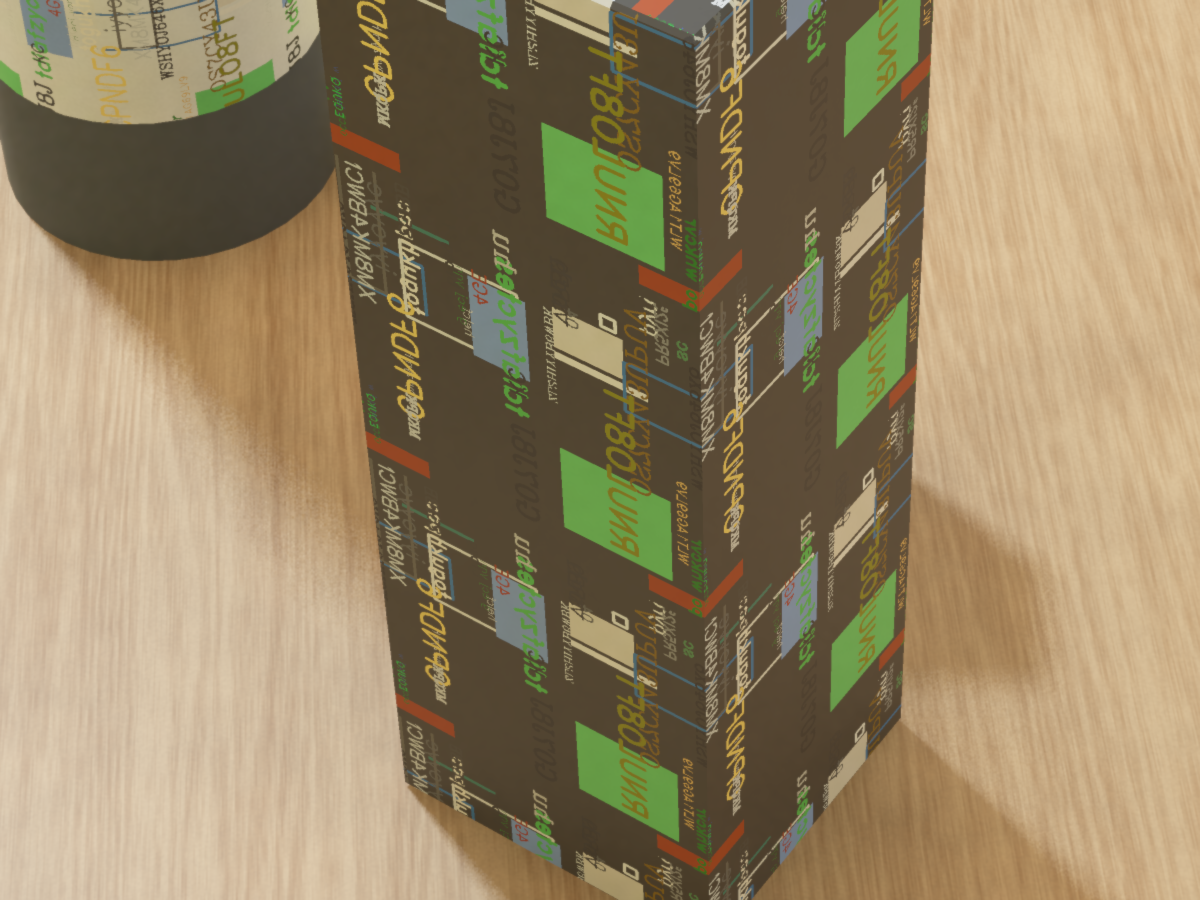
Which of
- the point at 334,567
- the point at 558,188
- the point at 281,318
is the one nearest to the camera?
the point at 558,188

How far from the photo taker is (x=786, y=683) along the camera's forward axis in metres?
0.634

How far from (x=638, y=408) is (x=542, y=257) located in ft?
0.096

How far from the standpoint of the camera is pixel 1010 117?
81.4 centimetres

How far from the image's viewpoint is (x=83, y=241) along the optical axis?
79.1 centimetres

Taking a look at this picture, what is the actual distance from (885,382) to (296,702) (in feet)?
0.498

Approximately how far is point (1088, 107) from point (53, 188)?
0.233 m

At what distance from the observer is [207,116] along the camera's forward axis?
76.3 cm

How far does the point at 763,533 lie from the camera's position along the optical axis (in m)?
0.597

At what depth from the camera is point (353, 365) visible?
0.766m

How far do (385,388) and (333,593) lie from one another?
125 mm

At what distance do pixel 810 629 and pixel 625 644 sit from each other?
0.132ft

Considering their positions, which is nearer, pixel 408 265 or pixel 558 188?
pixel 558 188

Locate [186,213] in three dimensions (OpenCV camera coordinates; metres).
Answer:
(-0.090, -0.051, 0.781)

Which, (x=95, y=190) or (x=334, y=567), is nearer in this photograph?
(x=334, y=567)

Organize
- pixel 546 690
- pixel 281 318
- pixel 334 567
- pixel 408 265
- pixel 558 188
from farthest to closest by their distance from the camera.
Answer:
pixel 281 318, pixel 334 567, pixel 546 690, pixel 408 265, pixel 558 188

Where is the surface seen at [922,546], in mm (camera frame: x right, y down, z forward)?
(65, 19, 725)

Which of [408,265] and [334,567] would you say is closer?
[408,265]

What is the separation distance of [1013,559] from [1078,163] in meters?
0.120

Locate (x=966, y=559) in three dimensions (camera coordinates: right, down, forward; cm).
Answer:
(7.4, 2.2, 72.3)

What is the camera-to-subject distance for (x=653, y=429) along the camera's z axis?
566 millimetres

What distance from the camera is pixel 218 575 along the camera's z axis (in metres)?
0.726

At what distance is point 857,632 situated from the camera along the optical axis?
0.654 metres
